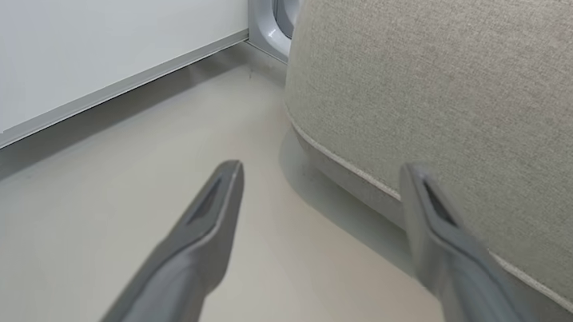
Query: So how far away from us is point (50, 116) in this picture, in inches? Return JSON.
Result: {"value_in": 19.4}
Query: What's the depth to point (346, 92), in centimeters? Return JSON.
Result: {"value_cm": 36.0}
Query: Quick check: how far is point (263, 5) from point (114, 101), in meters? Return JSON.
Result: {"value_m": 0.283}
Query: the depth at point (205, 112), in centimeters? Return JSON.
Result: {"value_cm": 61.8}
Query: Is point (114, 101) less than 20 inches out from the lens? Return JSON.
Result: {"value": false}
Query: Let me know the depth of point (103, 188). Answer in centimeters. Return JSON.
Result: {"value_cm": 50.0}
